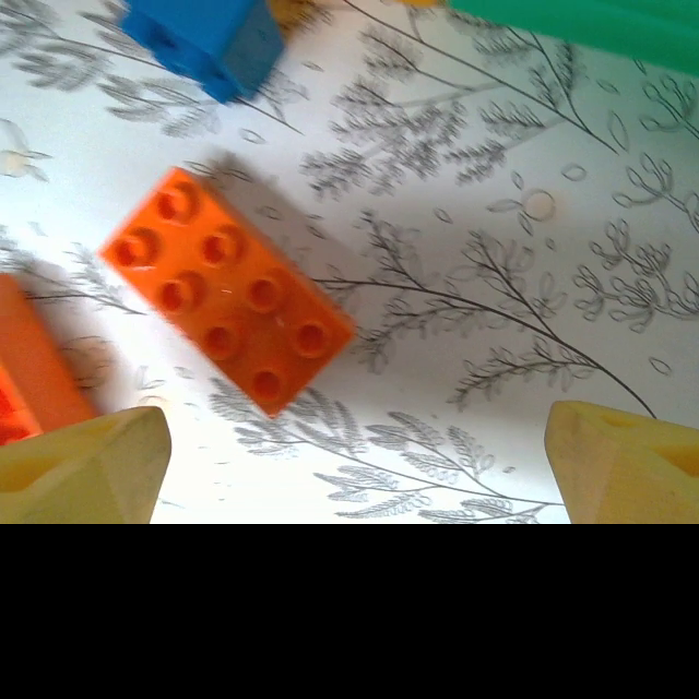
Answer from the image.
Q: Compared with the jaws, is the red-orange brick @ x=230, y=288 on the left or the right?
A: left
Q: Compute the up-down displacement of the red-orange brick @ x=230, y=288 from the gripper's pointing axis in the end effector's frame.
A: 2.0 cm up
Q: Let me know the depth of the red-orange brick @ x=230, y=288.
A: 10.7 cm
